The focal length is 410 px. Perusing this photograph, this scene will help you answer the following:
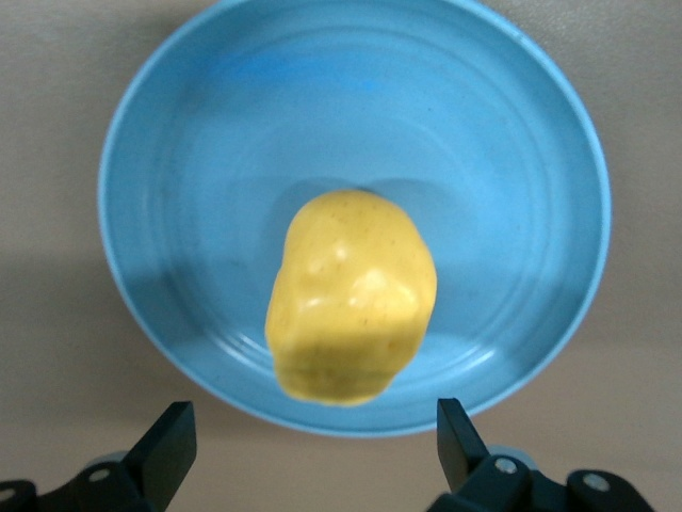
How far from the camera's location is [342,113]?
6.31 inches

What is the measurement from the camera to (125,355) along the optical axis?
235 mm

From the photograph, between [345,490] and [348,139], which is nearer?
[348,139]

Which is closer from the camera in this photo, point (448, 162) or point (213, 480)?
point (448, 162)

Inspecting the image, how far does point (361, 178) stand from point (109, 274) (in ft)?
0.456

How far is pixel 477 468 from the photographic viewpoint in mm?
106

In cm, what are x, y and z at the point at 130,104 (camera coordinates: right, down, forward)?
(-7.7, -5.5, 14.8)

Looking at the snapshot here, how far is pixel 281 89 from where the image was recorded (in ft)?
0.517

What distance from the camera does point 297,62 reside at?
5.99 inches

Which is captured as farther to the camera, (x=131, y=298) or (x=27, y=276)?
(x=27, y=276)

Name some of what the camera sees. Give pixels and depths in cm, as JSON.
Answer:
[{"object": "potato", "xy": [352, 309], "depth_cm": 14.6}]

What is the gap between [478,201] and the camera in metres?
0.170

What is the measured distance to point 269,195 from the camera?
17.8 cm

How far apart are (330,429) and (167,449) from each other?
10.5cm

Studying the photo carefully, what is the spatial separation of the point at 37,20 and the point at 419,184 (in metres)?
0.160

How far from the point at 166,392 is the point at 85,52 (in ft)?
0.598

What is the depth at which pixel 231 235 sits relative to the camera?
187 mm

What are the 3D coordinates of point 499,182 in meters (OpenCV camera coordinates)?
(0.062, -0.030, 0.164)
